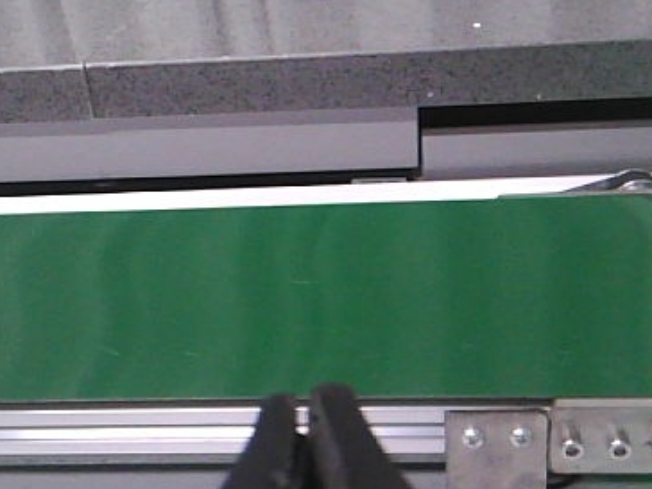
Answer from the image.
Hey, which is nearer the camera, pixel column 353, row 461 or pixel column 622, row 63?
pixel column 353, row 461
Pixel column 466, row 187 from pixel column 300, row 128, distance?
11.9 cm
depth of pixel column 183, row 403
30.6 cm
Which is farther away in this picture, pixel column 633, row 79 or pixel column 102, row 398?
pixel column 633, row 79
